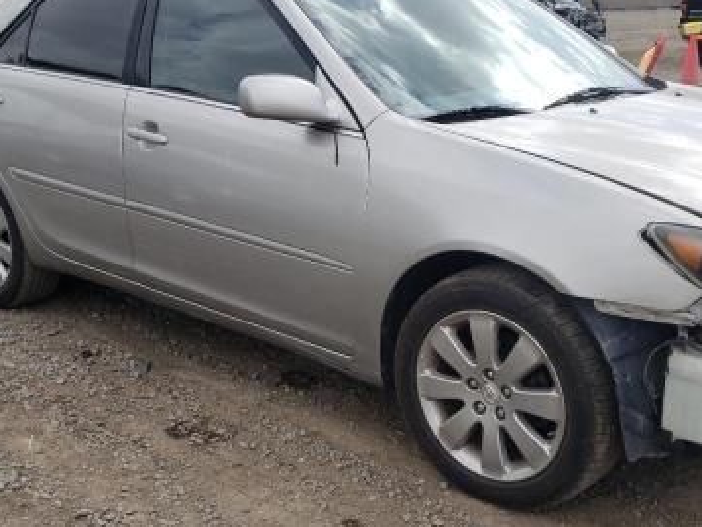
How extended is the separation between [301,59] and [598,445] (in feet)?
5.39

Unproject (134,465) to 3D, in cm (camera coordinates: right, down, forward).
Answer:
(-75, 70, 358)

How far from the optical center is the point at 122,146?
4.11 m

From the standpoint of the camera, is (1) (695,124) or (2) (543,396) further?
(1) (695,124)

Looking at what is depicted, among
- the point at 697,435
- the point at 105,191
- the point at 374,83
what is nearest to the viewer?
the point at 697,435

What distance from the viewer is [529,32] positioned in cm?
421

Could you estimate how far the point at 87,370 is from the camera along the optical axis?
438 cm

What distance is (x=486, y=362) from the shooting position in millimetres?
3124

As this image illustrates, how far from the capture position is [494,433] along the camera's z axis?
3159 millimetres

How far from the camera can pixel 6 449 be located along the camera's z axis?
3709mm

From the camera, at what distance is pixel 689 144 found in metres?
3.31

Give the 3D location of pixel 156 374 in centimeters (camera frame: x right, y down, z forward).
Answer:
(-81, 46, 434)

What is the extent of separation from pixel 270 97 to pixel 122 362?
64.6 inches

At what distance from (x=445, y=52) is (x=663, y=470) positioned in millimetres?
1642

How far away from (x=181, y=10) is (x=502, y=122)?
1458 mm

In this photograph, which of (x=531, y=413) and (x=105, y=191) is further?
(x=105, y=191)

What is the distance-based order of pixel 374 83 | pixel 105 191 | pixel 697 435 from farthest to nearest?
pixel 105 191
pixel 374 83
pixel 697 435

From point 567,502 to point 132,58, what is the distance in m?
2.42

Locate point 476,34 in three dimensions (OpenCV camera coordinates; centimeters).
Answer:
(47, -86, 394)

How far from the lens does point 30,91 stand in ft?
15.0

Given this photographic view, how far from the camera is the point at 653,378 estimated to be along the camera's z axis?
2.89m

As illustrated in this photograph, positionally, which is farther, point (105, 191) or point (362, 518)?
point (105, 191)

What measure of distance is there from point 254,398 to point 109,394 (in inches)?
23.4
